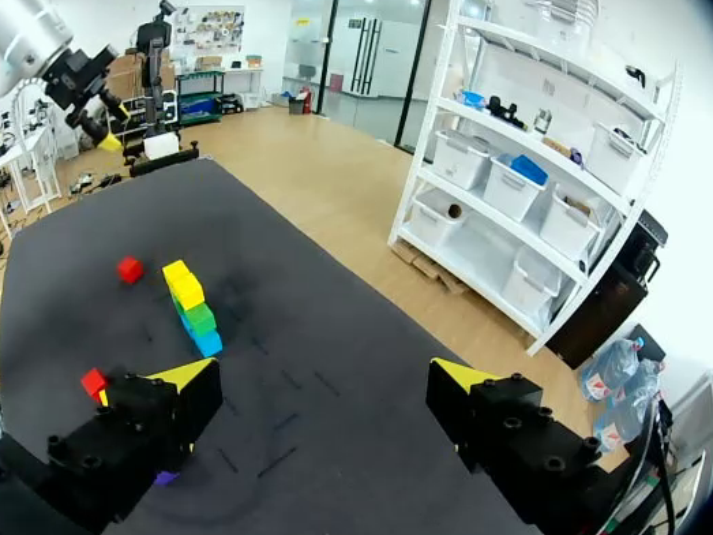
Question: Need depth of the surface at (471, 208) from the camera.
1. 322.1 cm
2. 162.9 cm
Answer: 2

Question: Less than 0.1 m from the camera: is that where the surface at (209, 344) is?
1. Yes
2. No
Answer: 2

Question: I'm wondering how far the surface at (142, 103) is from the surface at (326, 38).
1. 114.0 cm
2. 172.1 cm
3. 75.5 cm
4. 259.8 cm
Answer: 4

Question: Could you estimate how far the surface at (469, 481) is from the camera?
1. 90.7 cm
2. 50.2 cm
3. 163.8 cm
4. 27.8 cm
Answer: 4

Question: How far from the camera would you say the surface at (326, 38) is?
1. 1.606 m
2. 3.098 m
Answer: 2

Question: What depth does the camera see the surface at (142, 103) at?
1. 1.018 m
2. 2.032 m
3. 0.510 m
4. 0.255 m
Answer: 2

